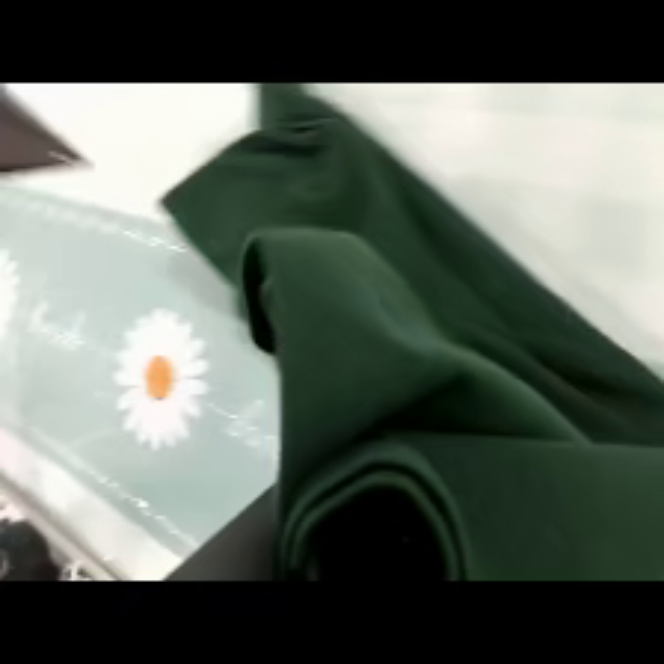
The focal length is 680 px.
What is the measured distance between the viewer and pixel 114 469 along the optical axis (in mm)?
646

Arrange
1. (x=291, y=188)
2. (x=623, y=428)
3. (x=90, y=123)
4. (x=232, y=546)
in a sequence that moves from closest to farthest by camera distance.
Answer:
(x=232, y=546) < (x=623, y=428) < (x=291, y=188) < (x=90, y=123)

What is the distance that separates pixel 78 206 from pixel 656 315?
558 millimetres

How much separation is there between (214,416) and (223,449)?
29 millimetres

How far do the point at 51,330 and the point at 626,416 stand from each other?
568mm

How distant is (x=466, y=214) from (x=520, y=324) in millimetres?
83

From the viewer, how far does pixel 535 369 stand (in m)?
0.388

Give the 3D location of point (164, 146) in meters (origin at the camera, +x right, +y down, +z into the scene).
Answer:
(-0.114, -0.204, 0.625)

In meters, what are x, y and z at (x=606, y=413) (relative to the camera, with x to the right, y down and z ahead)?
(0.173, 0.024, 0.370)

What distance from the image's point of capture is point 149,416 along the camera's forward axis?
620 mm

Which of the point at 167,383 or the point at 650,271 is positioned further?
the point at 167,383

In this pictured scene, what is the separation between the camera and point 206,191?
556 mm

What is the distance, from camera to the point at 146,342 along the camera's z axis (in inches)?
24.72

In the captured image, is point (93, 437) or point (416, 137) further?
point (93, 437)

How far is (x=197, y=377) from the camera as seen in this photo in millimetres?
583

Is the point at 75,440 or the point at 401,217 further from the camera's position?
the point at 75,440

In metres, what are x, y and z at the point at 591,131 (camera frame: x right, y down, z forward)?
(0.175, -0.137, 0.394)

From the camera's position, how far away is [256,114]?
54.2 centimetres

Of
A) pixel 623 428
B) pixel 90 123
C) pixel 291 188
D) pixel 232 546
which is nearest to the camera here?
pixel 232 546

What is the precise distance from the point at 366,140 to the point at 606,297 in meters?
0.197

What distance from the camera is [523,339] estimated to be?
0.398 m

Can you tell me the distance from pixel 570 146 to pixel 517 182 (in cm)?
3.5

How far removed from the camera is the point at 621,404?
369 millimetres
